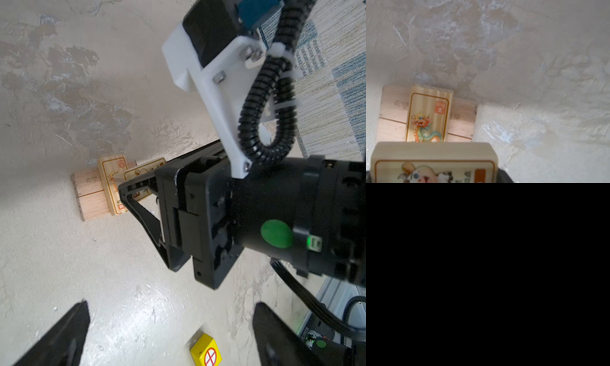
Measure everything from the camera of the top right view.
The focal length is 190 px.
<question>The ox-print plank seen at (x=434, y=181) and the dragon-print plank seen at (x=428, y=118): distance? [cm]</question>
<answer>4.6 cm</answer>
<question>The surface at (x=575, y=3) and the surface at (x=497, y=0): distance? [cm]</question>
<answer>5.5 cm</answer>
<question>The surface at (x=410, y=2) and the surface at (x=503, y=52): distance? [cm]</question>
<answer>8.4 cm</answer>
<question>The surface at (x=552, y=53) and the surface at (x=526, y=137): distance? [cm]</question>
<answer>6.3 cm</answer>
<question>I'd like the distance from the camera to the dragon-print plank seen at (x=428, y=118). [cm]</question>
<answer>12.7 cm</answer>
